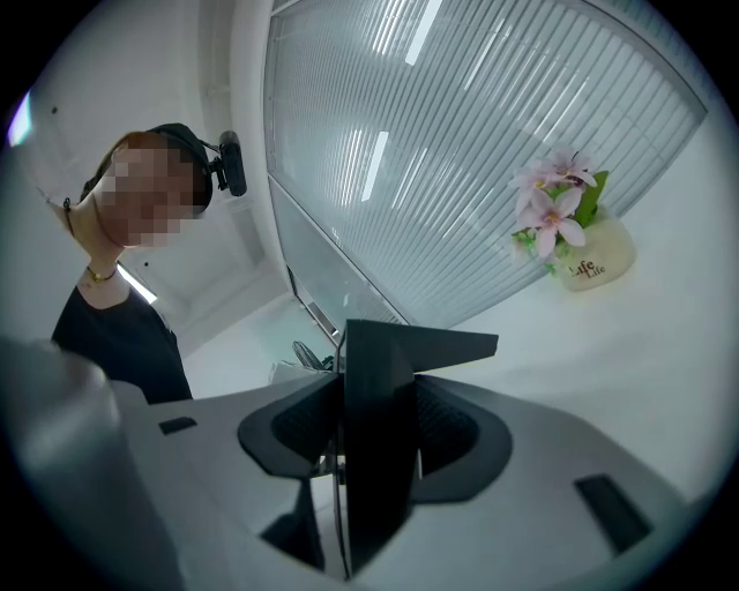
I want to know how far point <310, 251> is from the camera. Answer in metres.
around 1.174 m

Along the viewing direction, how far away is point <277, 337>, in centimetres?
around 235.2 cm

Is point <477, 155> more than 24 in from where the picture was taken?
no

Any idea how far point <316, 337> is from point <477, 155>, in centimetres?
around 260.3 cm

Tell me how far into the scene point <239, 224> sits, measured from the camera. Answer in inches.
around 82.8 in

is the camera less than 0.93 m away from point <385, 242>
yes

